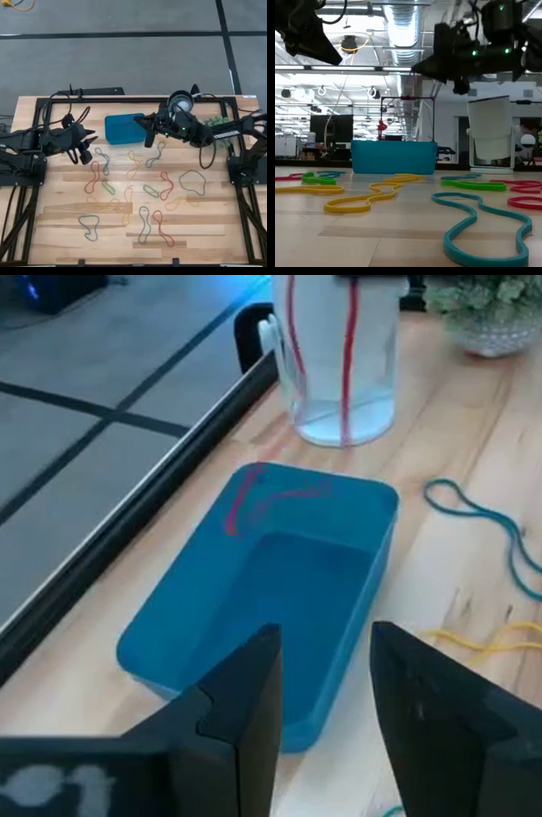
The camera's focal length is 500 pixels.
I need to move sideways to line up with the bin seen at <268, 599>, and the move is 2.4cm left.
The axial distance from the jaws to the bin seen at <268, 599> is 25.1cm.
